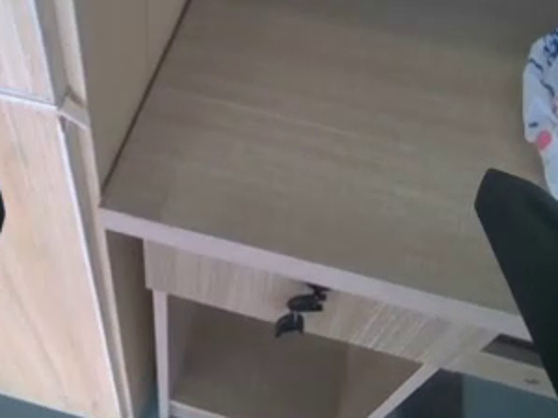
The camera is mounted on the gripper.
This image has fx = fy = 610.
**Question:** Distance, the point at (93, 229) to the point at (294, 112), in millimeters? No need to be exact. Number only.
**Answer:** 191

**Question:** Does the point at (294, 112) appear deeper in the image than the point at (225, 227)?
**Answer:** yes

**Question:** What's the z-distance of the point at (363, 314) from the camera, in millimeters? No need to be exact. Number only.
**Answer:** 515

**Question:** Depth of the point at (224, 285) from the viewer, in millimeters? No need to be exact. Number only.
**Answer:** 519

